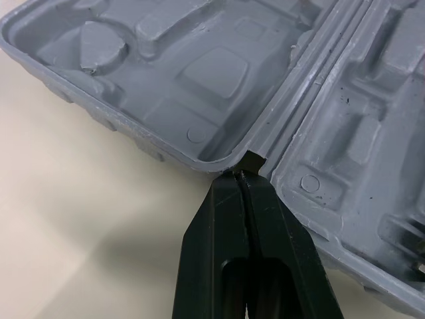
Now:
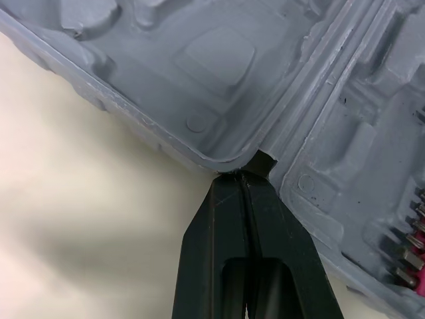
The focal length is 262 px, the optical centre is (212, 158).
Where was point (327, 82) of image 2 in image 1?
moved
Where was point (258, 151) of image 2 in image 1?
moved
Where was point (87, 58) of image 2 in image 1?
moved
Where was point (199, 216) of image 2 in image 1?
on the gripper
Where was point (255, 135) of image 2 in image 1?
moved
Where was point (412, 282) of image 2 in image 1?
out of view
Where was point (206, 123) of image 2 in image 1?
moved
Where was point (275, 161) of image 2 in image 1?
moved
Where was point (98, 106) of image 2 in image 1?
moved
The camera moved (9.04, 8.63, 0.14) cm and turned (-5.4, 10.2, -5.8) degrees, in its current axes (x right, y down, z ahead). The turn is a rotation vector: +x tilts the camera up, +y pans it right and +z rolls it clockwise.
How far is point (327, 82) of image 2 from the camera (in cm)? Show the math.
Match in image 1: it moved, so can't triangulate
Estimated depth ≈ 10.9 cm
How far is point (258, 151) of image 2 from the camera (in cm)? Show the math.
Match in image 1: it moved, so can't triangulate
Estimated depth ≈ 8.9 cm
